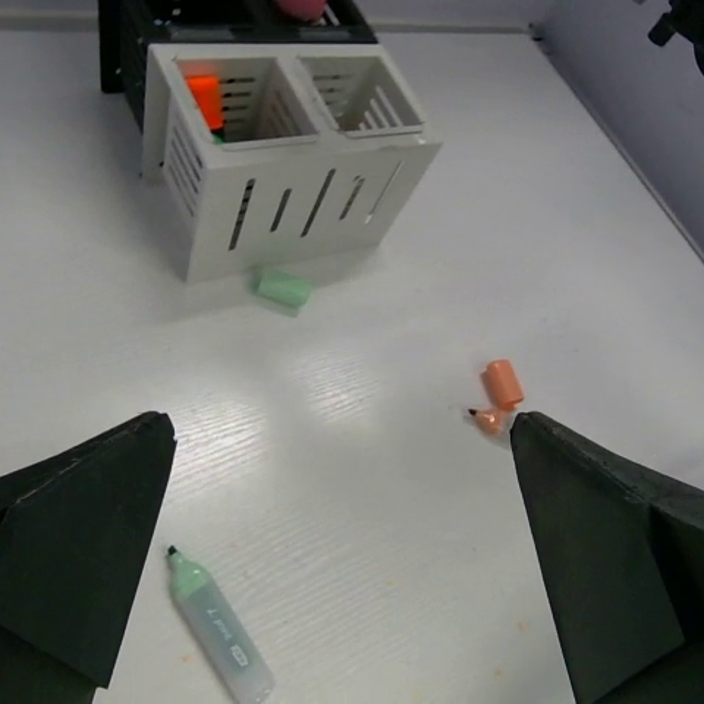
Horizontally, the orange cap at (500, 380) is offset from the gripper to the right.
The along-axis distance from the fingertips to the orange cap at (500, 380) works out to 216 mm.
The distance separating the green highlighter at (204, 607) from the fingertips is 247 mm.
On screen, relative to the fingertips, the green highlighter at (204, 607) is lower.
